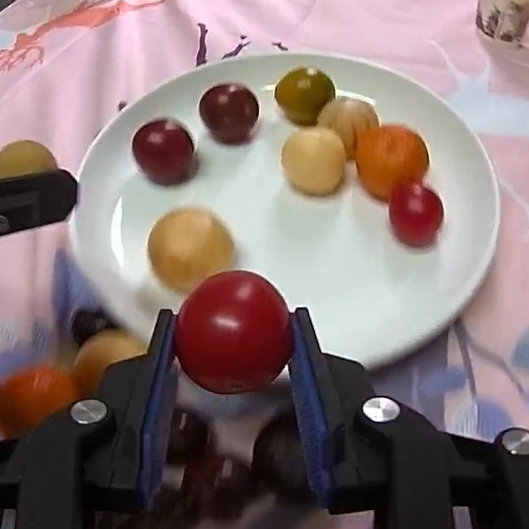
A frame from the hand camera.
Q: Holding the camera still, in which sideways direction must the white plate @ (x=375, y=297) be moved to be centred in the image?
A: left
Q: Looking at the gripper camera image, is the pale dimpled fruit @ (x=311, y=157) narrower than 8 cm?
A: yes
Q: How far should the pale dimpled fruit @ (x=311, y=157) move left/right, up/down and forward/back, in the camera's frame, to reach where the white plate @ (x=375, y=297) is?
A: right: 2.9 cm, then down: 7.6 cm, then back: 3.6 cm
